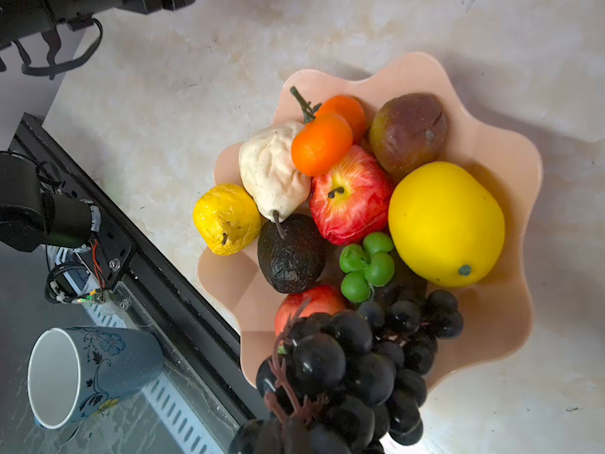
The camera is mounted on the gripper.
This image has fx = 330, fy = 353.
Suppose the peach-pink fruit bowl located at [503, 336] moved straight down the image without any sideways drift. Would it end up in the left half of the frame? no
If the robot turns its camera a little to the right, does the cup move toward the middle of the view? no
